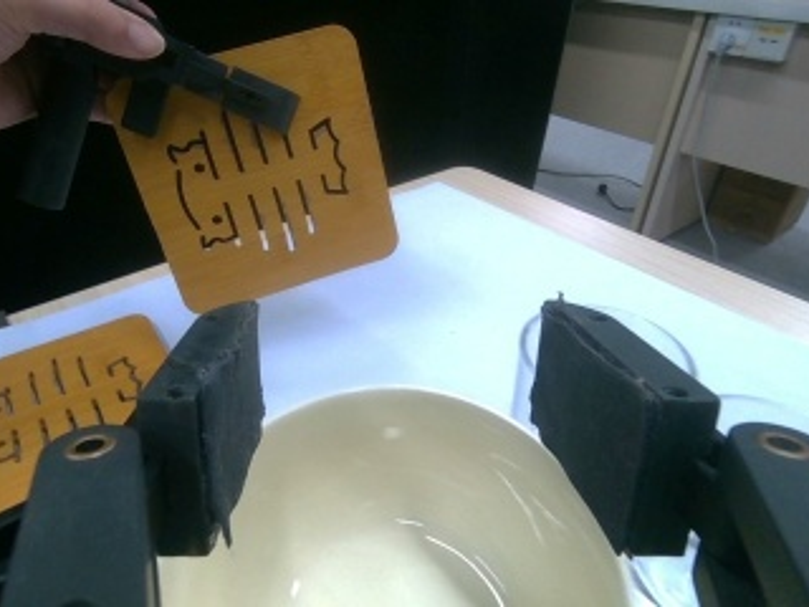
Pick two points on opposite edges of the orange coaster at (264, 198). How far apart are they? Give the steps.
Physical span ≈ 13.9 cm
Edges: (148, 204), (375, 132)
Span in pixels = √((375 − 148)² + (204 − 132)²) = 238 px
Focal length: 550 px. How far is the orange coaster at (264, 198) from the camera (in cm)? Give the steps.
Depth = focal length × physical span ÷ span in pixels = 550 × 13.9 ÷ 238 = 32.1 cm
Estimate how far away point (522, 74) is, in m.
1.405
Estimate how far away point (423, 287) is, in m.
0.442
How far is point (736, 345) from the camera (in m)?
0.372
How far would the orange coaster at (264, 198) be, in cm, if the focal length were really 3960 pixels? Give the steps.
Depth = focal length × physical span ÷ span in pixels = 3960 × 13.9 ÷ 238 = 231.3 cm
